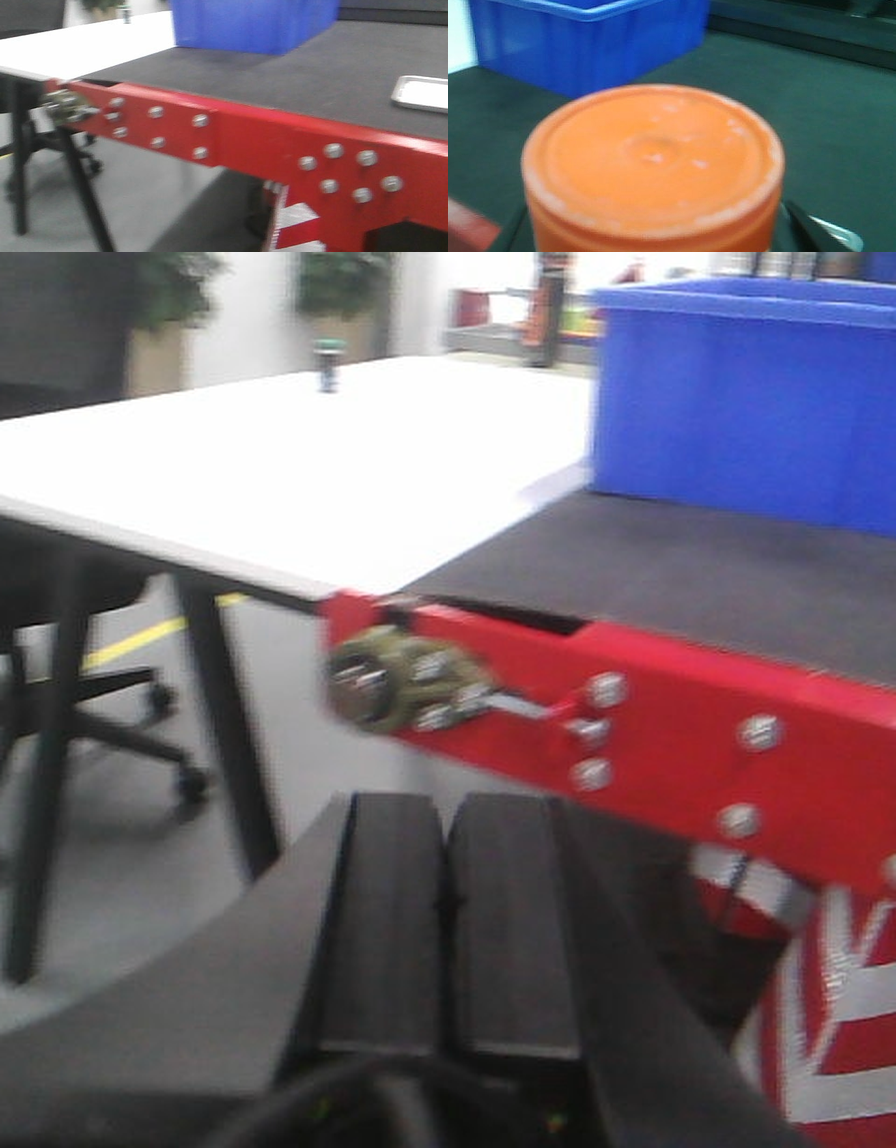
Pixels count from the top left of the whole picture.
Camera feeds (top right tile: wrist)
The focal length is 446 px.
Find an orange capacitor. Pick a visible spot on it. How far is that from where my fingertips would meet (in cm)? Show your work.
Where the fingertips would meet: at (649, 223), depth ≈ 12.0 cm
Orange capacitor: at (653, 207), depth ≈ 7.2 cm
Ahead = object depth − fingertip depth = 7.2 − 12.0 = -4.8 cm
Right of the fingertips ≈ 0.1 cm
Down from the fingertips ≈ -1.4 cm
Straight-line distance = √(ahead² + right² + down²) = √((-4.8)² + 0.1² + (-1.4)²) = 5.0 cm
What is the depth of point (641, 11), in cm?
82.9
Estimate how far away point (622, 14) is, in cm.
78.6
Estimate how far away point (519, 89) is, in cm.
85.5
